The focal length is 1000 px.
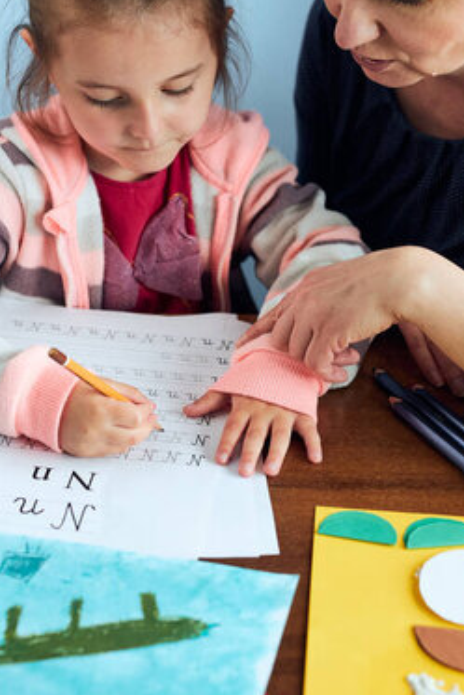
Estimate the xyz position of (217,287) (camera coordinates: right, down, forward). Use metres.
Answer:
(-0.02, -0.06, 1.05)

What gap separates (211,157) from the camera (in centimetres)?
102

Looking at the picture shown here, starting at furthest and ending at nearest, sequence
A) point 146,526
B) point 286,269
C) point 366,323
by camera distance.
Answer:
point 286,269 → point 366,323 → point 146,526

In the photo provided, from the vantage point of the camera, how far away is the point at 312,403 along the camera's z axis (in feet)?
2.52

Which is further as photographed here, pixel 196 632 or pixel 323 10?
pixel 323 10

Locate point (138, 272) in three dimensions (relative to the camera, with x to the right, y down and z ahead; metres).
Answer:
(-0.10, -0.08, 1.02)

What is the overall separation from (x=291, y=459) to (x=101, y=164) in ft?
1.37

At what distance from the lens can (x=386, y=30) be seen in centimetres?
75

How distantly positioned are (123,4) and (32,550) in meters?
0.47

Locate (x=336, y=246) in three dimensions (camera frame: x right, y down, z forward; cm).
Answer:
(10, -10, 94)

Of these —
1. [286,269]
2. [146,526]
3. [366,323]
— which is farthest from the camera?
[286,269]

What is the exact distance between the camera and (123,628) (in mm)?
555

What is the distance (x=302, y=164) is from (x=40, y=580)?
0.75m

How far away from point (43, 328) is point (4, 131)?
218 millimetres

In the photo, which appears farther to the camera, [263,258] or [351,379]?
[263,258]

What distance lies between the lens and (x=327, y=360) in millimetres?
790

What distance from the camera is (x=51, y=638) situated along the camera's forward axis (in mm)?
548

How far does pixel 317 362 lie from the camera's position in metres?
0.79

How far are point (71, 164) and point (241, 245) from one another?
0.20m

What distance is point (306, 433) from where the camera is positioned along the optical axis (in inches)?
29.5

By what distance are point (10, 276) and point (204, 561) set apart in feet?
1.52

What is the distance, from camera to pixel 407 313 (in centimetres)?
76

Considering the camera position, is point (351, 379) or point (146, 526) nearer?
point (146, 526)
